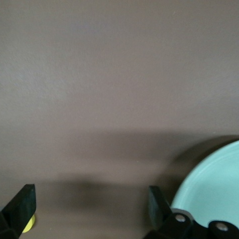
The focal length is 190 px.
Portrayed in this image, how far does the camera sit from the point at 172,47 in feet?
0.678

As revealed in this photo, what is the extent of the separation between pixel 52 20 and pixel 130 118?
13.3 centimetres

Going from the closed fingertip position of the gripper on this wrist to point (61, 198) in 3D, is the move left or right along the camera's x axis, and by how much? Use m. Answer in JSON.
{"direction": "left", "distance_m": 0.041}

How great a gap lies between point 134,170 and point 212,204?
3.54 inches

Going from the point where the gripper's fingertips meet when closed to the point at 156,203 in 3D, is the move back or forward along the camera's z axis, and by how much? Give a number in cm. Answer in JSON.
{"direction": "back", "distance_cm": 3.9}

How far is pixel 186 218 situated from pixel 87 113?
0.444 feet

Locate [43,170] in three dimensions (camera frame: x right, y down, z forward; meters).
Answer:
(-0.083, 0.056, 0.204)

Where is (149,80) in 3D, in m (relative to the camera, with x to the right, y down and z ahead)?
(0.032, -0.041, 0.207)

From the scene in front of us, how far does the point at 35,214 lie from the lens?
0.673ft

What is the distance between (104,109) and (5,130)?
0.109 m

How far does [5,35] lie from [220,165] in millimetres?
264

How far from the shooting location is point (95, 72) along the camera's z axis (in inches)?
7.99

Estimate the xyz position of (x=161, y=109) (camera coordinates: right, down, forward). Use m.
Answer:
(0.044, -0.011, 0.208)

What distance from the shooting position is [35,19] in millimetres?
197

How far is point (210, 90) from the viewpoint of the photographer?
0.211 m

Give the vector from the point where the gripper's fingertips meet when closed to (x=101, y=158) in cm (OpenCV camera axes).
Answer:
(0.3, -1.8, 4.5)

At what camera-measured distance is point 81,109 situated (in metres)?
0.204

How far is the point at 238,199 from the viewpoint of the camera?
0.691 feet

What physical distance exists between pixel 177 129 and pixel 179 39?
95 mm

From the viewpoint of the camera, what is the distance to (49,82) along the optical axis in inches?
7.89

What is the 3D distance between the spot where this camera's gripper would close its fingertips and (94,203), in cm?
5.6

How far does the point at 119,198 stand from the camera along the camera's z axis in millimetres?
210
